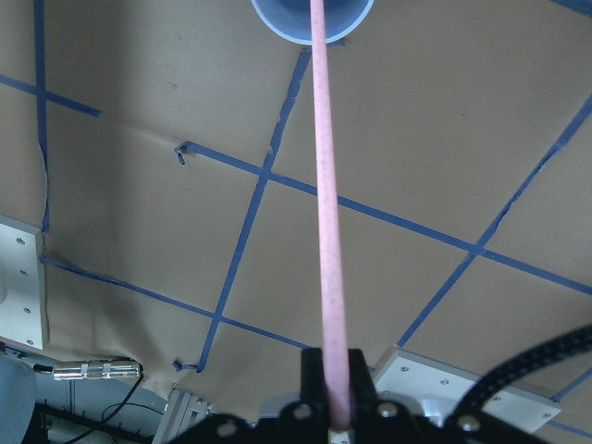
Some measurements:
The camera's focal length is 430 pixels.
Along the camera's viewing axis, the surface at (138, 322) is 62.1 centimetres out.
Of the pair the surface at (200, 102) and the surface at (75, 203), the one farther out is the surface at (75, 203).
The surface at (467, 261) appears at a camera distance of 48.0 centimetres.
